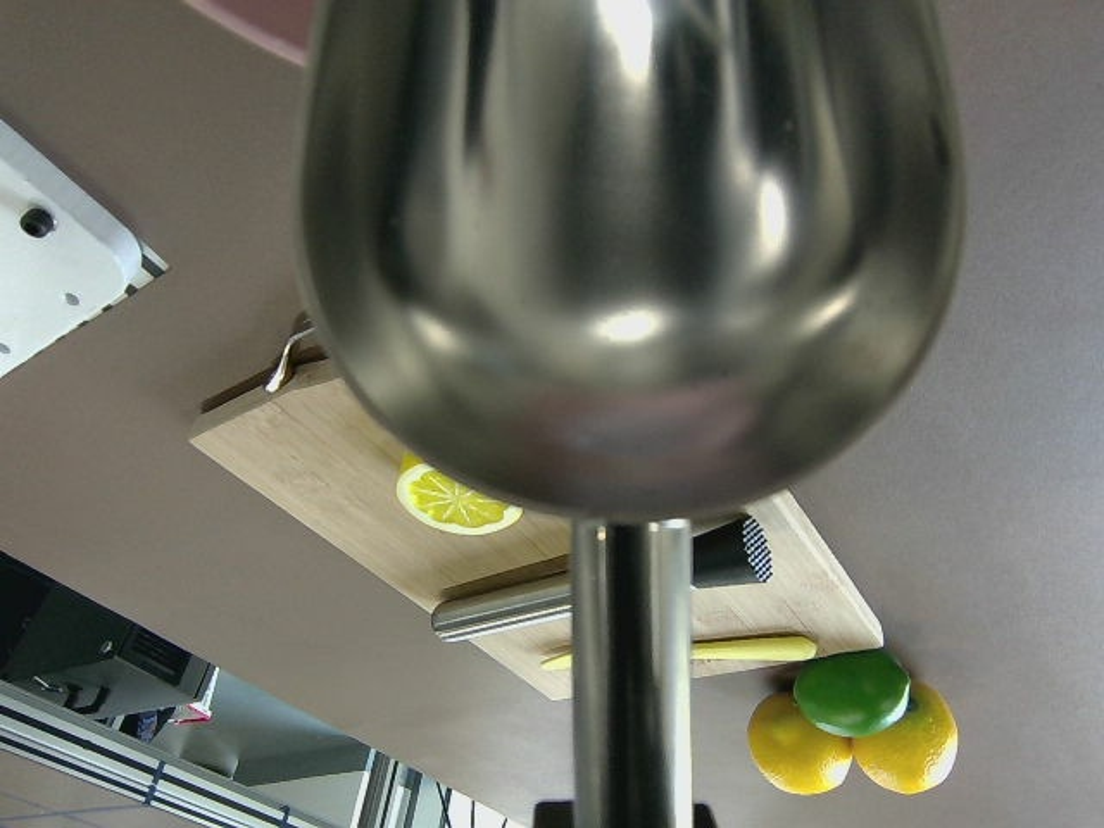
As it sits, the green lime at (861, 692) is 2 in tall.
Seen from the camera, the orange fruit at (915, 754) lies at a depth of 19 in.
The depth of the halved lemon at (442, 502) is 15 in.
